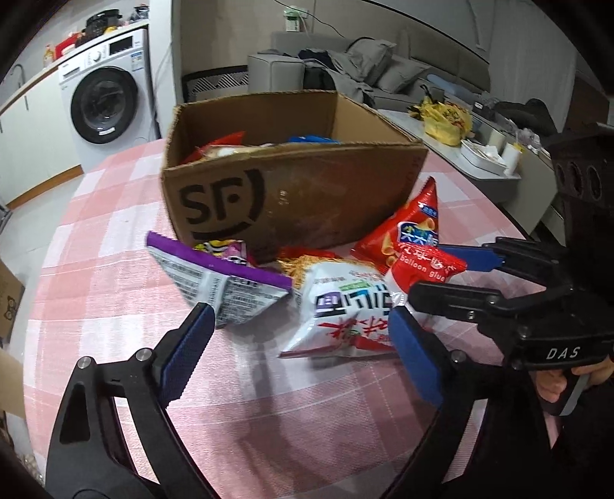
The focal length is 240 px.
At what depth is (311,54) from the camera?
1.694 meters

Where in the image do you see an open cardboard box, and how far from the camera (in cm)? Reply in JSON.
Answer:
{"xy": [292, 192], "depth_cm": 21.0}

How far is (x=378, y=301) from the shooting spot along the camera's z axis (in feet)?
0.569

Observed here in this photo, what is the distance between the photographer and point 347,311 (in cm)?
16.6

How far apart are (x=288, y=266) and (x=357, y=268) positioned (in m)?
0.073

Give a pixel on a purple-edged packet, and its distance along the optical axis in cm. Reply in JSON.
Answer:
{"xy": [226, 284], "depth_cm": 17.5}

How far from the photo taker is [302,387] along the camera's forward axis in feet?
0.608

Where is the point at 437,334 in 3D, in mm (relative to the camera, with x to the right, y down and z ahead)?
(158, 106, 221)

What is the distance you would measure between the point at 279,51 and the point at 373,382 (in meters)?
2.610

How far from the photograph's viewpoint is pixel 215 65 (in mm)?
1891

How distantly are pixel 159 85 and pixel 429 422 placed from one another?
2426 millimetres

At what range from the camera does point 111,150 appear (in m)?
1.534

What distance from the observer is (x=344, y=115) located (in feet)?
1.157

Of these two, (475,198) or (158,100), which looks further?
(158,100)

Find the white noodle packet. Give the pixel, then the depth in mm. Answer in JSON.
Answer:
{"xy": [338, 311], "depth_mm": 166}

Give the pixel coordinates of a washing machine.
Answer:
[104,104]

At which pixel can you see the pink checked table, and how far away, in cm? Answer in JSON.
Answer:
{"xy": [115, 215], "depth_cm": 32.0}

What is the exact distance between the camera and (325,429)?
15.7 cm

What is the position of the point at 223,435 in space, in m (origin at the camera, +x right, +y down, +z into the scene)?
(-0.066, 0.170, 0.145)

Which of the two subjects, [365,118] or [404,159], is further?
[365,118]

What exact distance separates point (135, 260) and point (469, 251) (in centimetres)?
41.6

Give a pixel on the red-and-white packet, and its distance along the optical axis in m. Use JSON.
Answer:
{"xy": [422, 269], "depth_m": 0.189}

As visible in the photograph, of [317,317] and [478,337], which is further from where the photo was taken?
[478,337]
